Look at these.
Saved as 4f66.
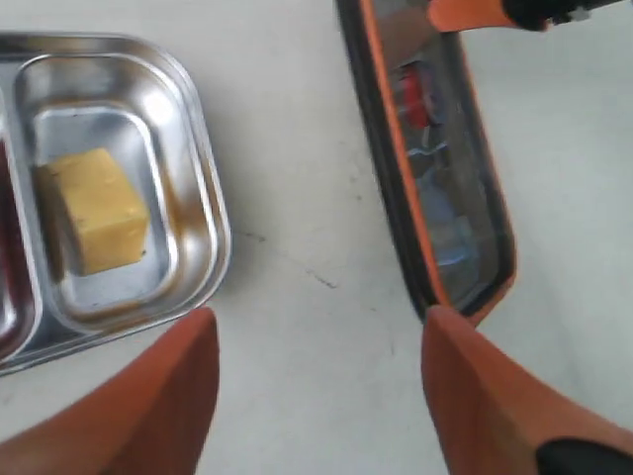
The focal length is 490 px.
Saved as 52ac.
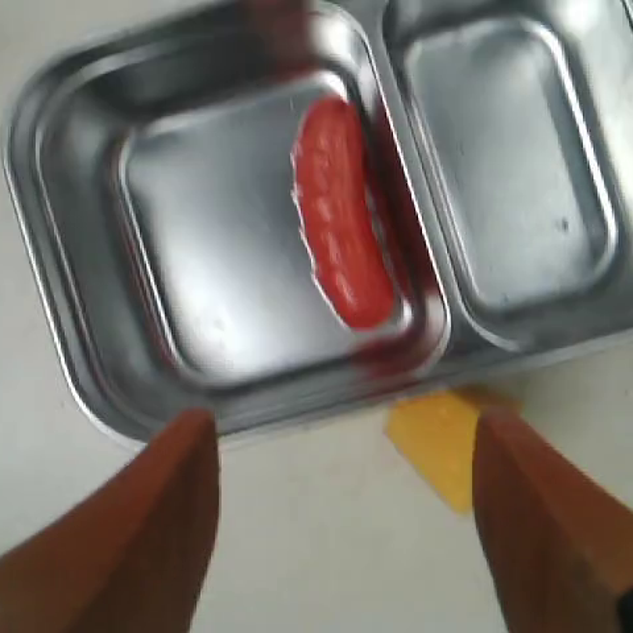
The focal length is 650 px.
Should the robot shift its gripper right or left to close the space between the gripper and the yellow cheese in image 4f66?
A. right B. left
B
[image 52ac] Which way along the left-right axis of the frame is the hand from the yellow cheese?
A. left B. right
A
